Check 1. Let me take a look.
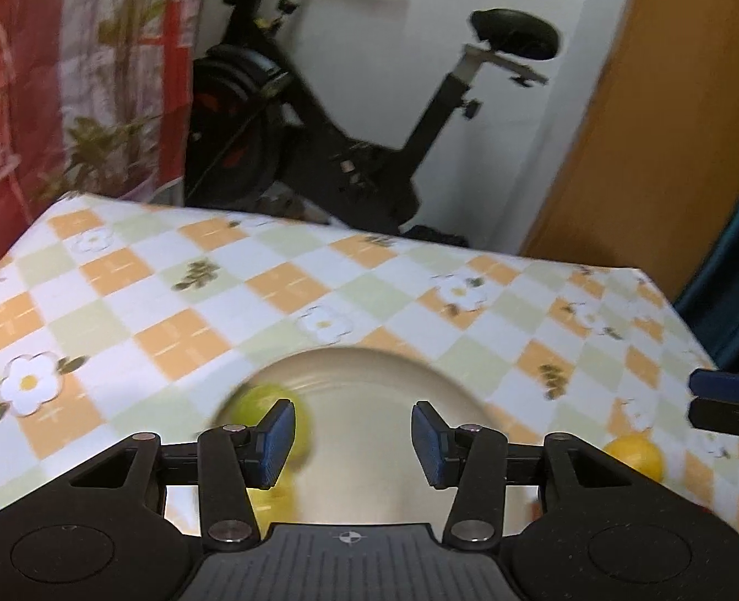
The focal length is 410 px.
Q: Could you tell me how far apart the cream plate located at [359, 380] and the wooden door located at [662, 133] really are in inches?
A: 23
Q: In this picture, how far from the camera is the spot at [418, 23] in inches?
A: 39
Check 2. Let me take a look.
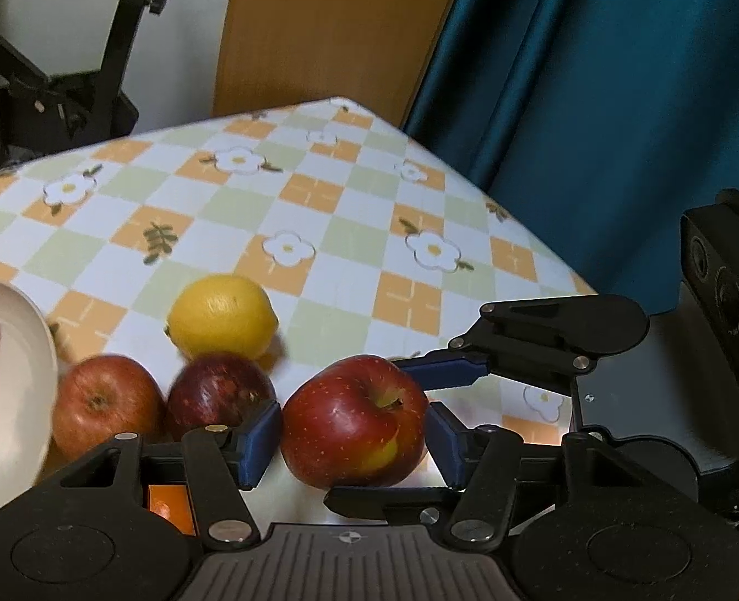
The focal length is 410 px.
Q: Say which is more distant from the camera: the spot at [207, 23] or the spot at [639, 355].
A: spot at [207, 23]
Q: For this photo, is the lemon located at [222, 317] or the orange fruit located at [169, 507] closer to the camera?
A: orange fruit
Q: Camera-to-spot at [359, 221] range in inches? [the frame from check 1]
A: 43
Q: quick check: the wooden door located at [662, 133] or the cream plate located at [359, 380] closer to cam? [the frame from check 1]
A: cream plate
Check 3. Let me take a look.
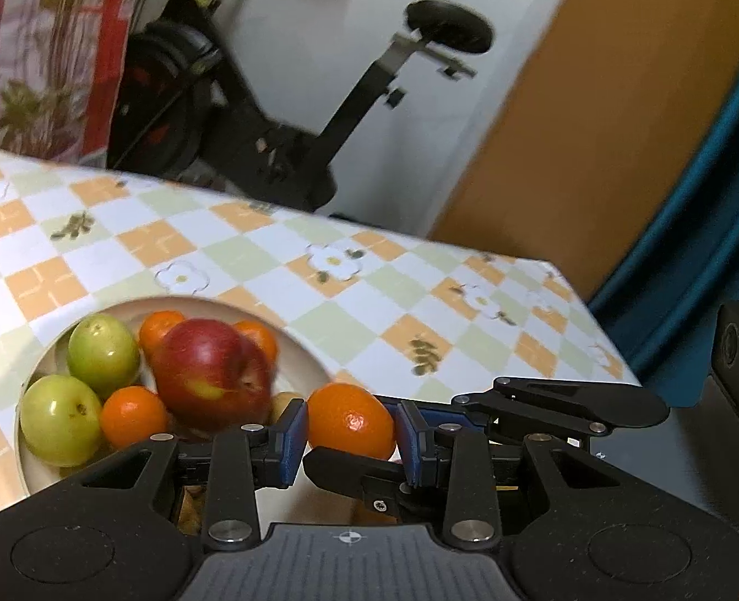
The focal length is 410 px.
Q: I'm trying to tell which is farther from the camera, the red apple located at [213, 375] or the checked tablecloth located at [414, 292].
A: checked tablecloth
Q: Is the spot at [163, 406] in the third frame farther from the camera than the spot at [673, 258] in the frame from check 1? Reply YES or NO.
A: NO
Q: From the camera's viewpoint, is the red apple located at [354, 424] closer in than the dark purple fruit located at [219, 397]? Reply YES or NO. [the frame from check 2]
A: YES
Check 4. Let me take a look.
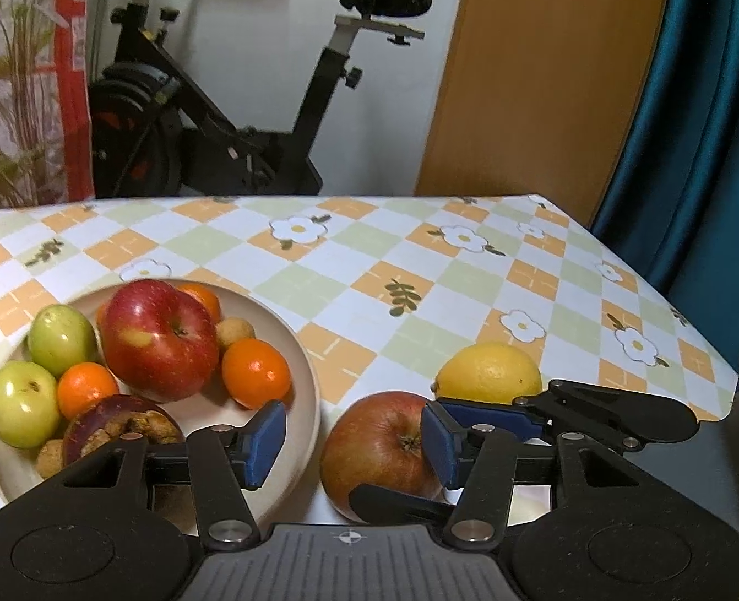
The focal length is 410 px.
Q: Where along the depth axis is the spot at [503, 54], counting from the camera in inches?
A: 20
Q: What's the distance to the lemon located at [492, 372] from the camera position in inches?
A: 8
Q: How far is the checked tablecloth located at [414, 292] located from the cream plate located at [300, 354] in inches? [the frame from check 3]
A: 7
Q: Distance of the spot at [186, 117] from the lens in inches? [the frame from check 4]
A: 38
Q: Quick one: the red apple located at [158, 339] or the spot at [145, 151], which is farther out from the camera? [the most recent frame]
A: spot at [145, 151]
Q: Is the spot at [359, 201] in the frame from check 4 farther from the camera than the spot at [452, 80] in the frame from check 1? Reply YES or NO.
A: NO
